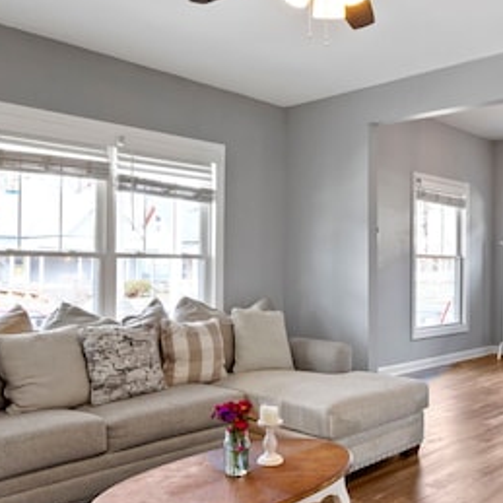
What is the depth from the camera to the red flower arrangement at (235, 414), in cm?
225.6
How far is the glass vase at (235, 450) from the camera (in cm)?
227.5
